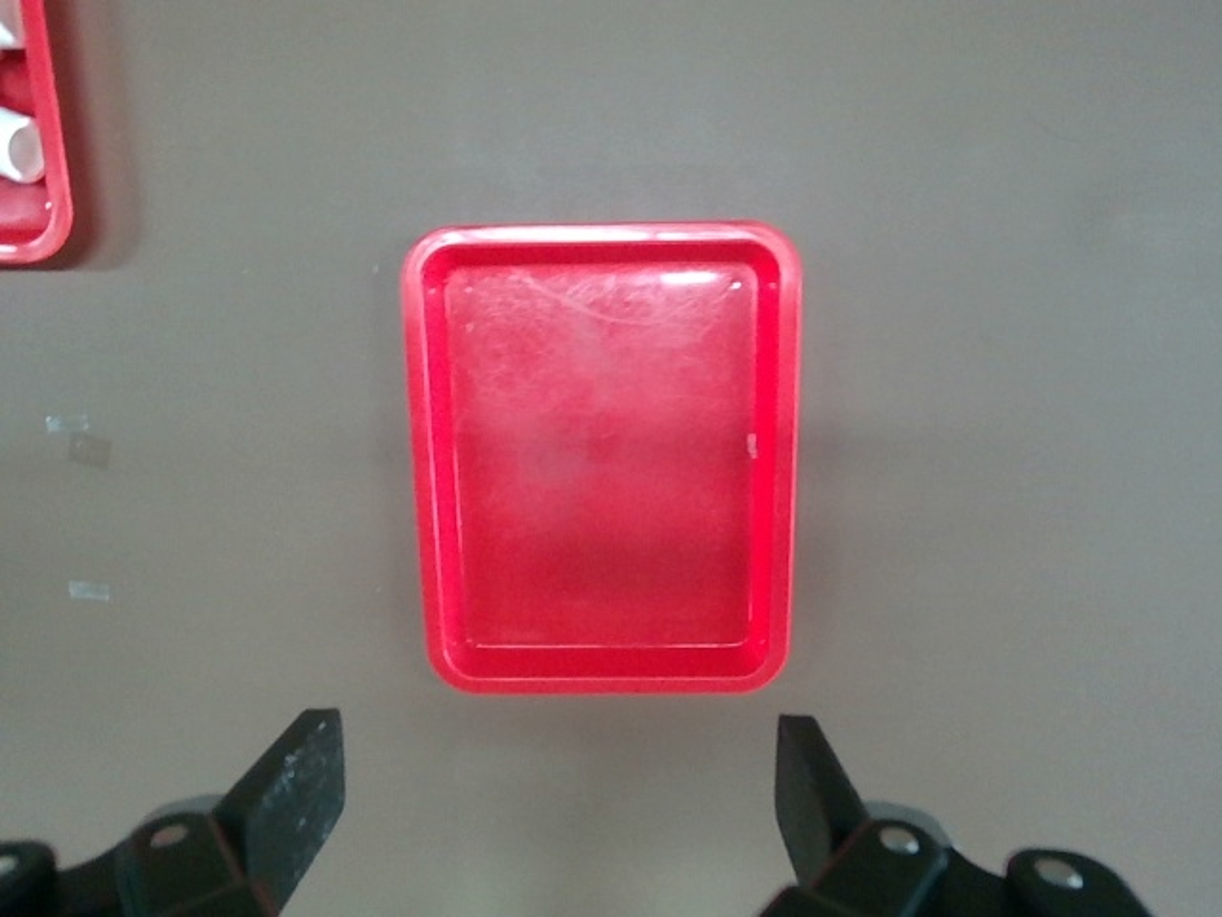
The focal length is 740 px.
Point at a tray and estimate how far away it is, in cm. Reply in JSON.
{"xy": [602, 239], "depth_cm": 49.3}
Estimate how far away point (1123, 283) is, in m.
0.508
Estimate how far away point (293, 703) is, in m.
0.587
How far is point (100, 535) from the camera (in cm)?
56.3
